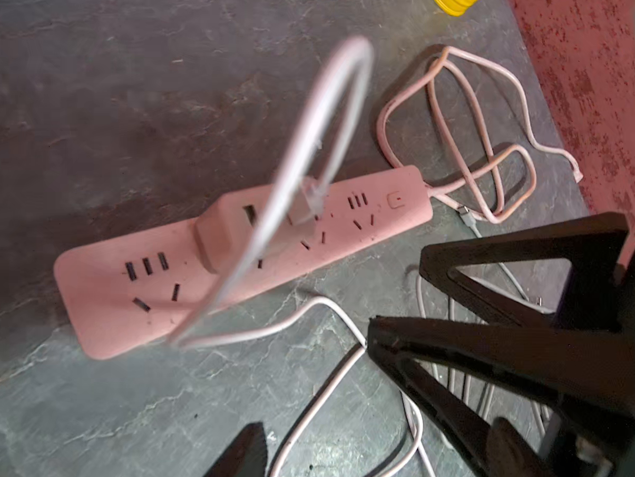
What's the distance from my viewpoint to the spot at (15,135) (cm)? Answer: Roughly 18.4 cm from the viewpoint.
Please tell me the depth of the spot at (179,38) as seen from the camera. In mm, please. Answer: That's 232 mm.
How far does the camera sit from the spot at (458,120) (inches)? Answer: I'd estimate 14.6 in.
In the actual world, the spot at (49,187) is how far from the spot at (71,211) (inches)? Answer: About 0.5 in.
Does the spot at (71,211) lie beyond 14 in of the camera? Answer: No.
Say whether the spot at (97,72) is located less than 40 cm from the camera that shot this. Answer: Yes.
